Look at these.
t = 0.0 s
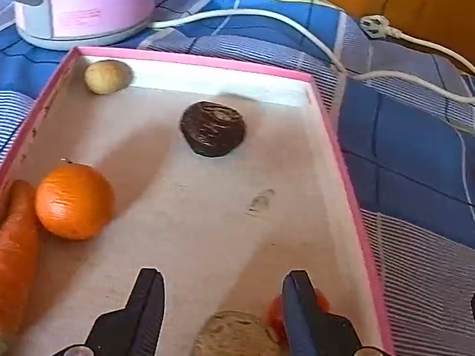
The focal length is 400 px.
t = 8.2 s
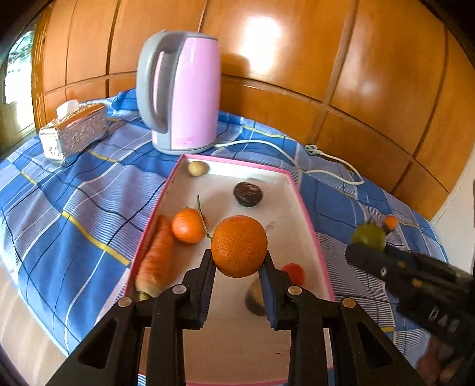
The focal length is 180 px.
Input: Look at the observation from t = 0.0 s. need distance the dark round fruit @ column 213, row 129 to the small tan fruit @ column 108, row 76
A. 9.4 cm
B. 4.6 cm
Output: A
